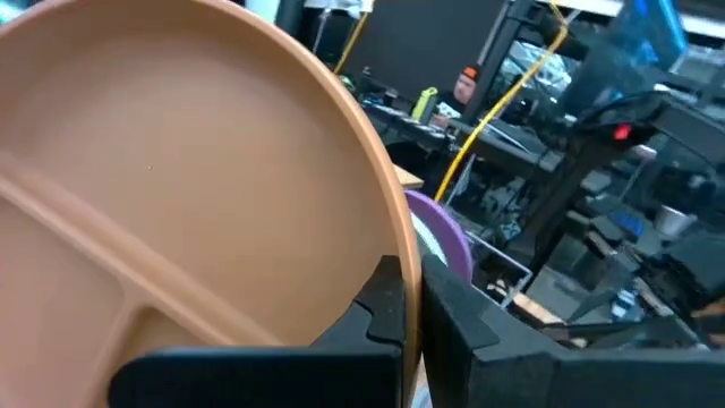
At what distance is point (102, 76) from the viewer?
0.13 metres

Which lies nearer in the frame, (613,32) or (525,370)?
(525,370)

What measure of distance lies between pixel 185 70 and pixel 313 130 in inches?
2.03

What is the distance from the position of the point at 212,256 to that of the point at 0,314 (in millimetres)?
84

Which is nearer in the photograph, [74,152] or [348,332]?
[348,332]

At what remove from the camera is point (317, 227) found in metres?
0.12

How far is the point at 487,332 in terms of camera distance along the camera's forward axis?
61mm

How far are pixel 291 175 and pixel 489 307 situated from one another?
7.5cm

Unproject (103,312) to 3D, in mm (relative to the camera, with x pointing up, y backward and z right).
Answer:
(-38, -132, -95)

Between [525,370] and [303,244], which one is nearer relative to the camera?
[525,370]

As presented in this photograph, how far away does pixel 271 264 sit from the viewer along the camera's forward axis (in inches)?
4.85

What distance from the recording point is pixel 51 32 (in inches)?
4.76

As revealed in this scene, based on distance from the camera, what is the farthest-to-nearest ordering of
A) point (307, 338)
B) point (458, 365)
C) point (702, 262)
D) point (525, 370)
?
point (702, 262) > point (307, 338) > point (458, 365) > point (525, 370)

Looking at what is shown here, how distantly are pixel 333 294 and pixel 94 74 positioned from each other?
11.6 centimetres

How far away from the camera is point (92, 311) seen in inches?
5.20

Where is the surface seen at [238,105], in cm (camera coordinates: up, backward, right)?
(3.4, -12.2, -4.2)

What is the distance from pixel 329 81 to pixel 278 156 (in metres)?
0.04

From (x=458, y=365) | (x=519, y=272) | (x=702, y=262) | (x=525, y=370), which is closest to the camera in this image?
(x=525, y=370)

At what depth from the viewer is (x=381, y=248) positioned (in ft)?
0.36

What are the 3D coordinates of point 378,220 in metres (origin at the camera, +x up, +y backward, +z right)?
(-0.004, -0.109, 0.004)

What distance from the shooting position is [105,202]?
13.5 cm

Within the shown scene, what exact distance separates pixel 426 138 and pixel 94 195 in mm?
2048

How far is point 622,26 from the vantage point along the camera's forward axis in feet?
2.81
